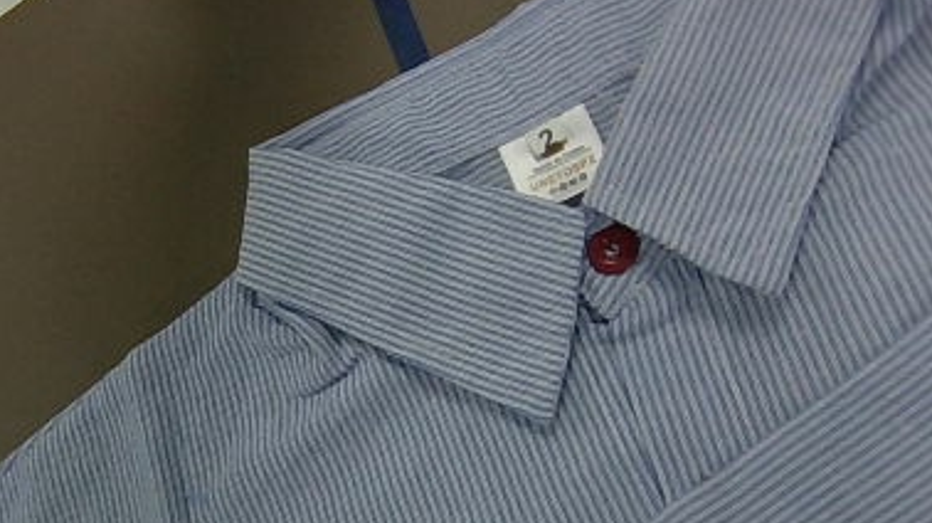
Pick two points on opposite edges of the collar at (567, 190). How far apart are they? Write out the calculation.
Physical span ≈ 15.7 cm
Opposite edges: (333, 325), (877, 13)
Apparent span = √((877 - 333)² + (325 - 13)²) = 627 px
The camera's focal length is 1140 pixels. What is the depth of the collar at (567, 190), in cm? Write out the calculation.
Depth = focal length × physical span / apparent span = 1140 × 15.7 / 627 = 28.5 cm
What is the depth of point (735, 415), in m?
0.279
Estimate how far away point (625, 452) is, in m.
0.287
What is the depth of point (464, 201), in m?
0.312
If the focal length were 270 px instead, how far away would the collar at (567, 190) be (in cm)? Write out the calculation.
Depth = focal length × physical span / apparent span = 270 × 15.7 / 627 = 6.8 cm
